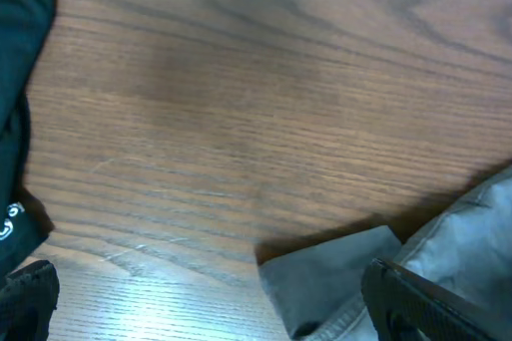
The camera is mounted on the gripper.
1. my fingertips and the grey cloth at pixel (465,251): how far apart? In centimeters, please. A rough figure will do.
26 cm.
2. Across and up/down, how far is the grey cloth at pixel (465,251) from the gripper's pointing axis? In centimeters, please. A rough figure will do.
20 cm to the right; 10 cm down.
